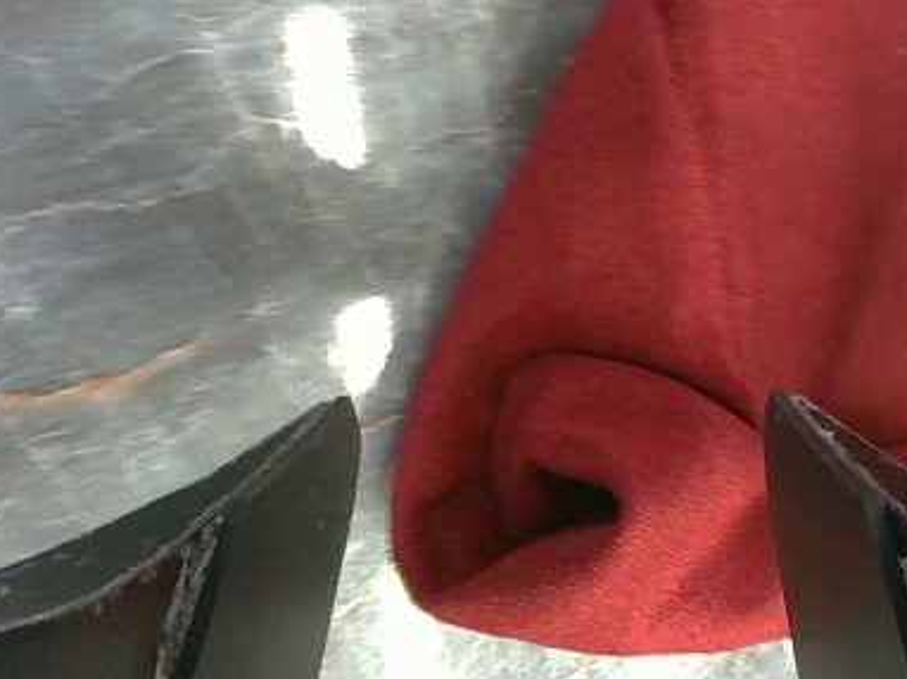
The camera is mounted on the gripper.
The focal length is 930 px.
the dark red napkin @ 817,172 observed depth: 222 millimeters.
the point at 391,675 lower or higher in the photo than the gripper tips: Lower.
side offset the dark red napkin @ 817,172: Right by 61 millimeters.
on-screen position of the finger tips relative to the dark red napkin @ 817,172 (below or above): Below.
